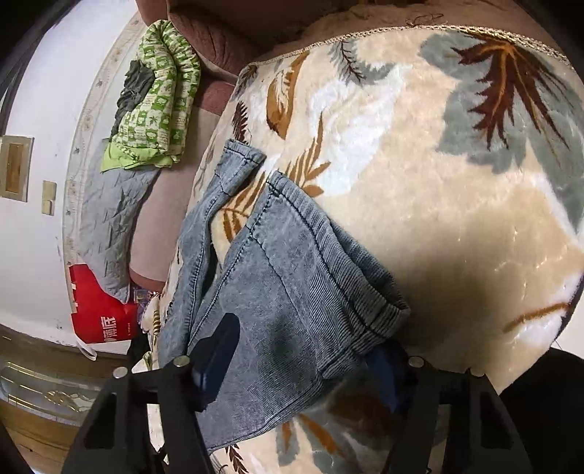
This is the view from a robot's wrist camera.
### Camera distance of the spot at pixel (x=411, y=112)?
~4.0 inches

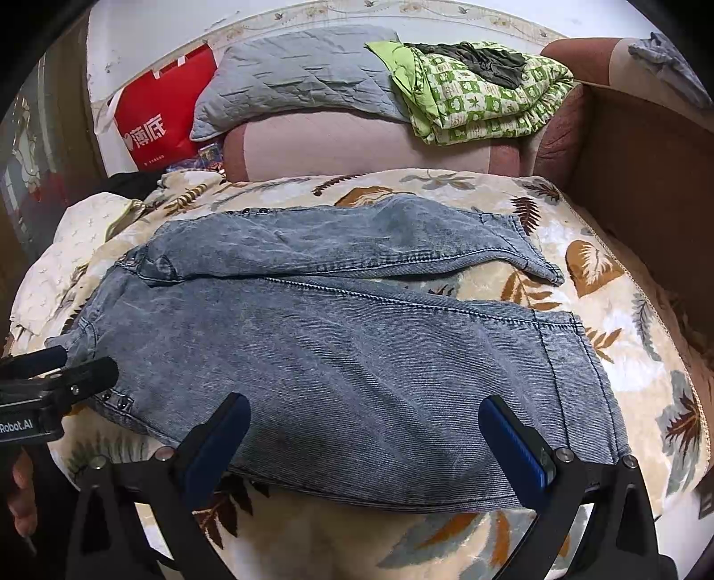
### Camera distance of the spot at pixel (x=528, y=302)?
~9.7 inches

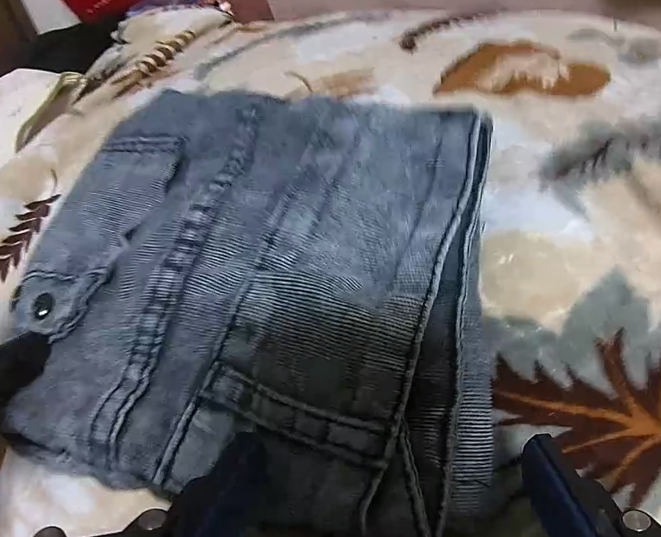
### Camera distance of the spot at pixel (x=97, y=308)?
~5.7 inches

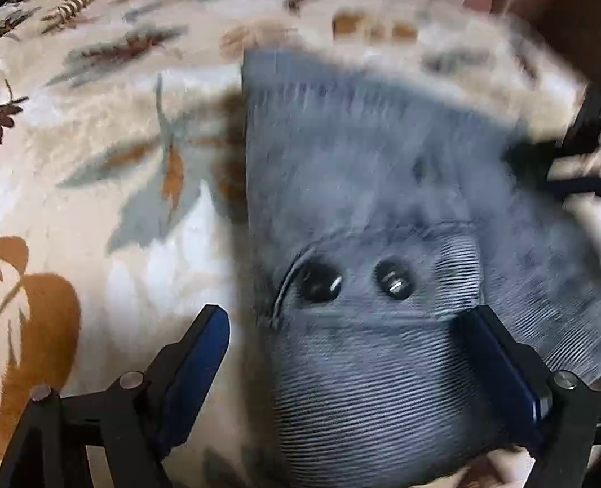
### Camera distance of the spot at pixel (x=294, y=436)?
~3.5 inches

